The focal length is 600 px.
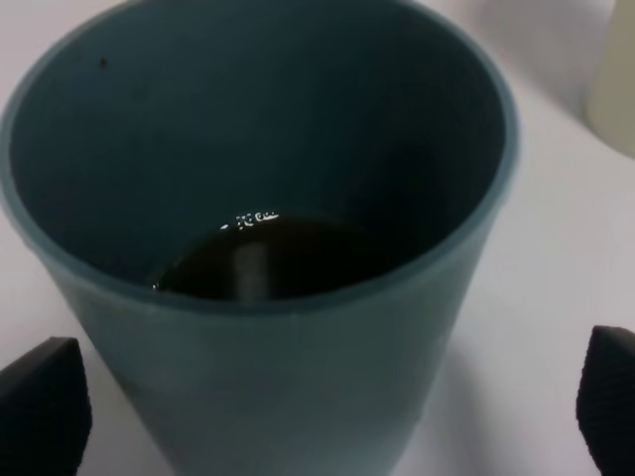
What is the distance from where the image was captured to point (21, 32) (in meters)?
0.25

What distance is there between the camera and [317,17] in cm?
12.0

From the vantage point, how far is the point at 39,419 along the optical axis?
0.10 m

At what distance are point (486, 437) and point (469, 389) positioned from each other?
1.2 cm

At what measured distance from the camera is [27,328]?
0.514 ft

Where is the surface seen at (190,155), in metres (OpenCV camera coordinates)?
(-0.029, -0.020, 0.139)

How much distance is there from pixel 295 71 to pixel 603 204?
0.392 feet

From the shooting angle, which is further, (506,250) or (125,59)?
(506,250)

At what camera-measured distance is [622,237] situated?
7.27 inches

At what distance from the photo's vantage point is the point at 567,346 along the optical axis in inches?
6.24

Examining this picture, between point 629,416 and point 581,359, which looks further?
point 581,359

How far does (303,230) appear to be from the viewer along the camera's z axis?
0.16 m

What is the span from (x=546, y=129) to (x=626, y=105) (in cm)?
2.7

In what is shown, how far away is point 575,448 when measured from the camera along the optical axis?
140 millimetres

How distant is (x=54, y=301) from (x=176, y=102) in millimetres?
70

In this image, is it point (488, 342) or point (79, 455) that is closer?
point (79, 455)

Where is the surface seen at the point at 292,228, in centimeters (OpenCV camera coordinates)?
(-0.6, -0.4, 16.0)

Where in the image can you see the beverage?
(269, 260)
